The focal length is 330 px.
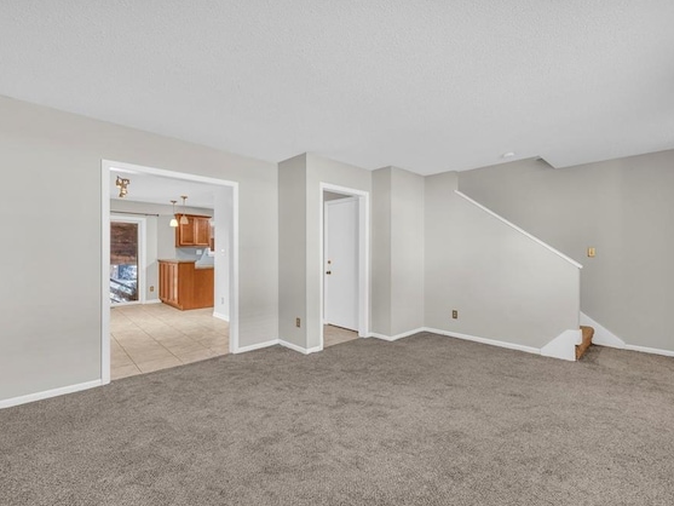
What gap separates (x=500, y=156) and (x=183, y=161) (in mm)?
3667

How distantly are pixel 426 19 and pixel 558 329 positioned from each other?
3.63 metres

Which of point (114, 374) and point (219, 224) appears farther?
point (219, 224)

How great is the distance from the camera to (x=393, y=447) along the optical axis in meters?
2.01

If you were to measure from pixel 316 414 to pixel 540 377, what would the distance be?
2234 millimetres

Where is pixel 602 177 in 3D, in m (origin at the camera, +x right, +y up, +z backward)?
(3.35, 0.96, -4.30)

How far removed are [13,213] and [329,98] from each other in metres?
2.55

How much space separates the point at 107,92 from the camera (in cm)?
236

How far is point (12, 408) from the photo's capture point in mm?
2380

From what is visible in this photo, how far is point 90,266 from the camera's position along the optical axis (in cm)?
278

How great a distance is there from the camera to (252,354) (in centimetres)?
380

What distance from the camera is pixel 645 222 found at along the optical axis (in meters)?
4.03

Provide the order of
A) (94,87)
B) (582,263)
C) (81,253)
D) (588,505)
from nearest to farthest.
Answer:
(588,505) < (94,87) < (81,253) < (582,263)

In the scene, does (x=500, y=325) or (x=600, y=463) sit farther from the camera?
(x=500, y=325)

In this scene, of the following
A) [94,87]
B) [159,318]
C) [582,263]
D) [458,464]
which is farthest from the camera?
[159,318]

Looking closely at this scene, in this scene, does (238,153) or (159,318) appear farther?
(159,318)

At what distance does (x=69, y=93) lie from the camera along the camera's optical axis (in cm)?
238

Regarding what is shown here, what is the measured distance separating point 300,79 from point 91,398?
115 inches

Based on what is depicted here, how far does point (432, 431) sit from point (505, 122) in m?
2.65

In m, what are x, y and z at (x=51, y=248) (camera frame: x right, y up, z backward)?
(-2.30, 0.03, -2.60)

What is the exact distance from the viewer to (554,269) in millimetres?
3891

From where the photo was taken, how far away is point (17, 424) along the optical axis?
7.13 ft

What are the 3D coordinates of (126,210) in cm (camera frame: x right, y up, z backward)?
(-463, 94, -714)
